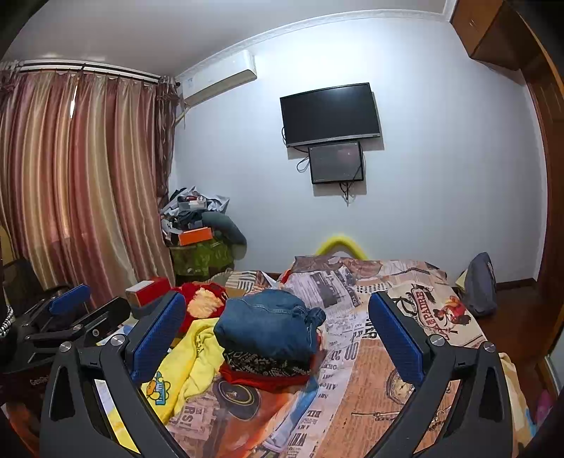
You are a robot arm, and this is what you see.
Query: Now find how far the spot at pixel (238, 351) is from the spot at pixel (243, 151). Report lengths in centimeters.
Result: Approximately 172.1 centimeters.
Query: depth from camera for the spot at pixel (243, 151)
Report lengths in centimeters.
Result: Its depth is about 183.2 centimeters.
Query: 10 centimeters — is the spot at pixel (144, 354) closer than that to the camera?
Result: Yes
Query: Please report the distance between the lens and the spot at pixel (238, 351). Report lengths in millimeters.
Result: Roughly 451 millimeters.
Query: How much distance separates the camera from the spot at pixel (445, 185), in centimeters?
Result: Around 121.3 centimeters.
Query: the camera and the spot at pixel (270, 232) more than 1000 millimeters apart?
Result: Yes
